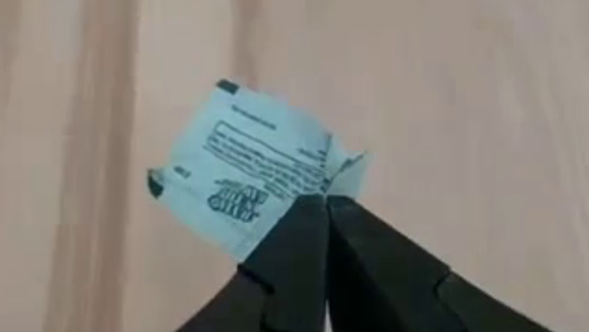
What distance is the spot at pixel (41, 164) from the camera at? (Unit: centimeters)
20.8 cm.
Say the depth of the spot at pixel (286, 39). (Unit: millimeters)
Approximately 231 mm.
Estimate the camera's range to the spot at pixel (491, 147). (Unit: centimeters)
Estimated at 23.3 cm.
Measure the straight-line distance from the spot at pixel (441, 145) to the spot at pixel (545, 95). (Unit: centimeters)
roughly 4.9 cm
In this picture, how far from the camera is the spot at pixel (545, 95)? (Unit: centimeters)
It's roughly 24.1 cm from the lens.
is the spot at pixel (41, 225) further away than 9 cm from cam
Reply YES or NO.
YES
